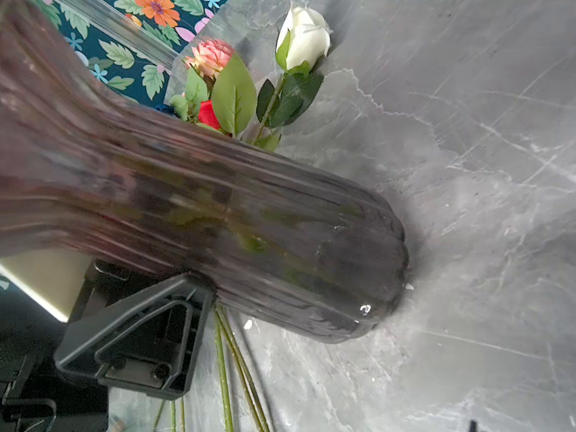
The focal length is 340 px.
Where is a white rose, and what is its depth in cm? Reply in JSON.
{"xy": [307, 24], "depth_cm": 31.3}
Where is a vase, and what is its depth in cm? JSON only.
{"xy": [155, 206], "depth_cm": 13.9}
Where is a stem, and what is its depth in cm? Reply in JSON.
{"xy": [222, 370], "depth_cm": 32.9}
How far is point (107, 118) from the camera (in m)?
0.13
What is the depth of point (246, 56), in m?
0.49
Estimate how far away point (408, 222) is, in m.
0.23
